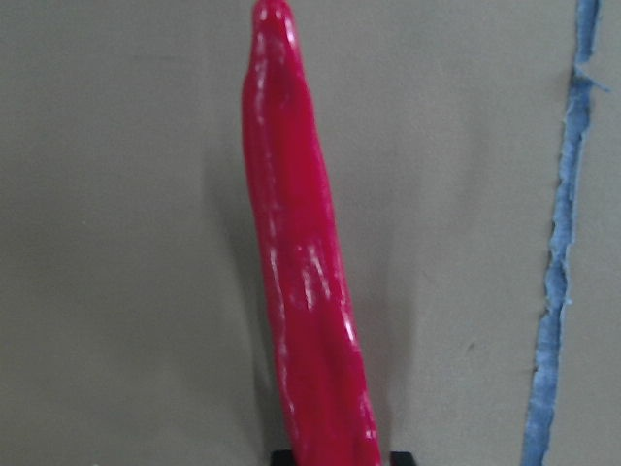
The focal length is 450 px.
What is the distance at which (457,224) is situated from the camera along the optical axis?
155 millimetres

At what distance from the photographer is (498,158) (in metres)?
0.15

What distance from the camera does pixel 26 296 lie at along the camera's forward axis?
0.15 m

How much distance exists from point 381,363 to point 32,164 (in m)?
0.14

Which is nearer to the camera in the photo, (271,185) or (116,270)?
(271,185)

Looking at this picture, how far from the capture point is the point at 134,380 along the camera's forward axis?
0.16m

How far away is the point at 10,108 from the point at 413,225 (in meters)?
0.14

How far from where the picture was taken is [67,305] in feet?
0.51

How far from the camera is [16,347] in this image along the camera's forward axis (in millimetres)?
155

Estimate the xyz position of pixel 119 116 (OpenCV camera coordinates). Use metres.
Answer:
(-0.064, -0.040, 0.150)

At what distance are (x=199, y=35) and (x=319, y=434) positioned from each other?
0.13 meters

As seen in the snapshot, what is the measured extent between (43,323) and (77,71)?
0.09 meters

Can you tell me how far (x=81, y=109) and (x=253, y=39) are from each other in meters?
0.06

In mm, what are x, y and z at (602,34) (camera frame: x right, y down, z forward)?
(98, -68, 151)

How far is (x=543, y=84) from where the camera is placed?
0.499 ft

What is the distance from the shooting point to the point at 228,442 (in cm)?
15.9

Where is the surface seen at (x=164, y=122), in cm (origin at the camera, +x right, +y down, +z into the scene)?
(-4.9, -3.8, 15.1)

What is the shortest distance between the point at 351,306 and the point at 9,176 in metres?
0.12

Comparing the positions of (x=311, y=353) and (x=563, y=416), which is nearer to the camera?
(x=311, y=353)

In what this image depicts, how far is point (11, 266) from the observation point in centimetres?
15.3
